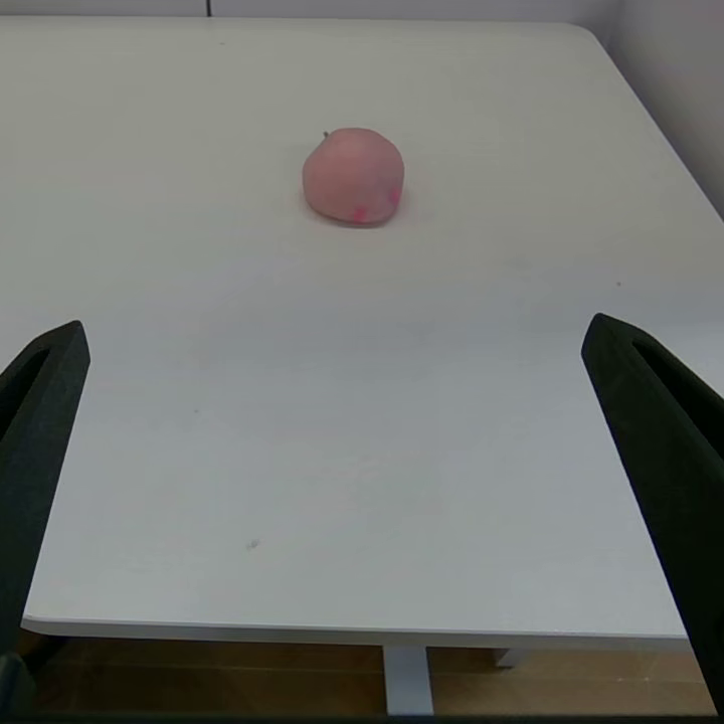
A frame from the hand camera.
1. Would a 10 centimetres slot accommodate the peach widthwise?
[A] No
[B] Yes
B
